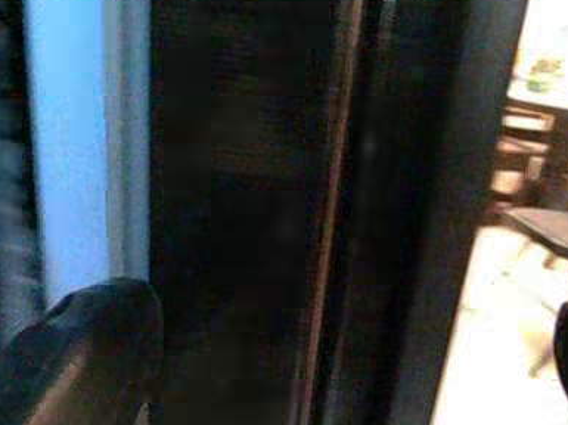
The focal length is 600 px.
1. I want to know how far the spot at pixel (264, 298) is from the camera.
110 mm
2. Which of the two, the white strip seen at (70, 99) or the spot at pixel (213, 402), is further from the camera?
The spot at pixel (213, 402)
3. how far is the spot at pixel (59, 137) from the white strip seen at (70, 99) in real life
7 mm
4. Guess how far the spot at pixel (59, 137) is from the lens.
99 mm
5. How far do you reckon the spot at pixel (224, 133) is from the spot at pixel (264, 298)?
31 mm
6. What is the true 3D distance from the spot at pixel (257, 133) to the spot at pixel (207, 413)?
57 mm
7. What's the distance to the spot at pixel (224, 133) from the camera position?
105 mm
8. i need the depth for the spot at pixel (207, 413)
119 mm
